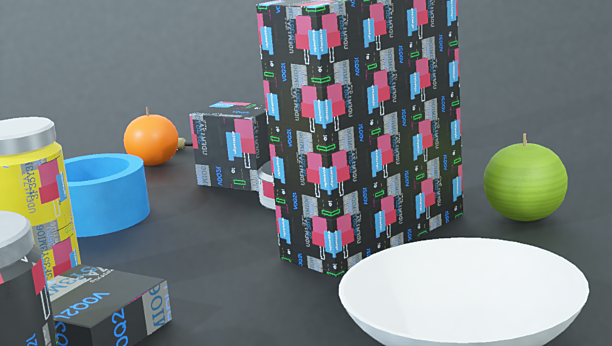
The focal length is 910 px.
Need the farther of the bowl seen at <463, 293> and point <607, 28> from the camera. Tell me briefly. Point <607, 28> is further.
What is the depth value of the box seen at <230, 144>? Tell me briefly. It's 893 millimeters away.
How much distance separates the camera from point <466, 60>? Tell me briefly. The depth is 1447 millimeters.
